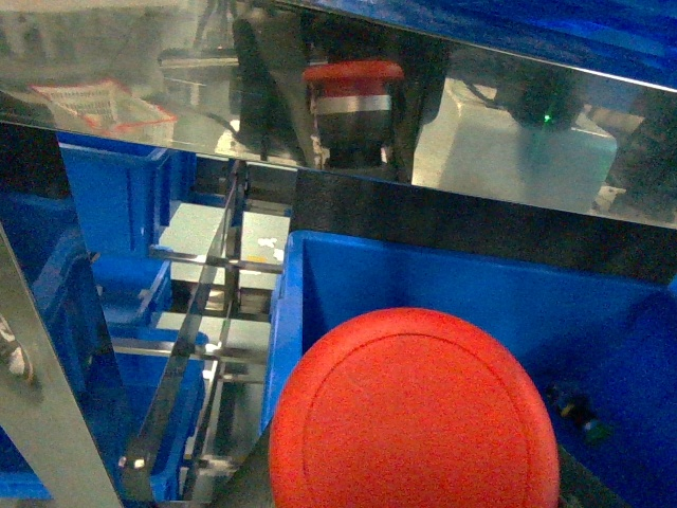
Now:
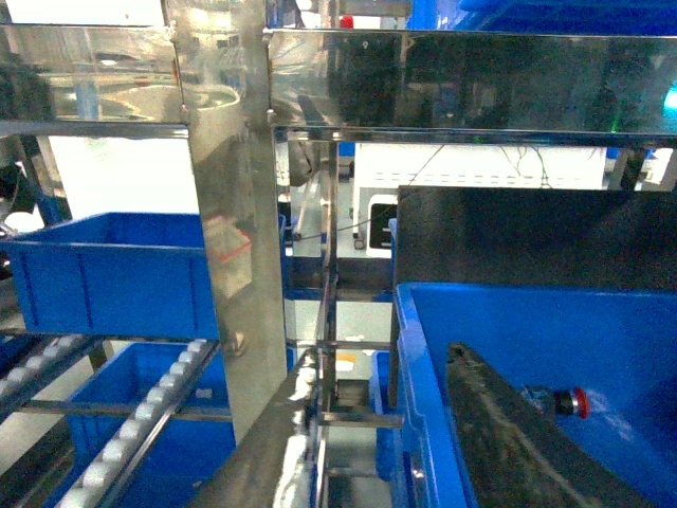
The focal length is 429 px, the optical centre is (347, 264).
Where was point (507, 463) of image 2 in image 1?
on the gripper
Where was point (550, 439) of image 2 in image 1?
on the gripper
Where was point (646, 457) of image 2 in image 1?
hidden
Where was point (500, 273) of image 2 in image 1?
[404, 232]
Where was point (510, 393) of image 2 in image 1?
on the gripper
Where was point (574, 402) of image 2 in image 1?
hidden
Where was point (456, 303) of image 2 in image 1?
[352, 259]
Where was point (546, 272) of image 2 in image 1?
[451, 237]
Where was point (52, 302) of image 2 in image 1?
out of view
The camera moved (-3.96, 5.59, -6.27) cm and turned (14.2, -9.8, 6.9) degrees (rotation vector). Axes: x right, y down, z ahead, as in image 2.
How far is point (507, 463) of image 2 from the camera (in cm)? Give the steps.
Match in image 1: it moves with the camera, so can't triangulate
Estimated depth ~ 7.3 cm
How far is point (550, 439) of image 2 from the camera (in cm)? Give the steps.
Match in image 1: it moves with the camera, so can't triangulate
Estimated depth ~ 6.7 cm
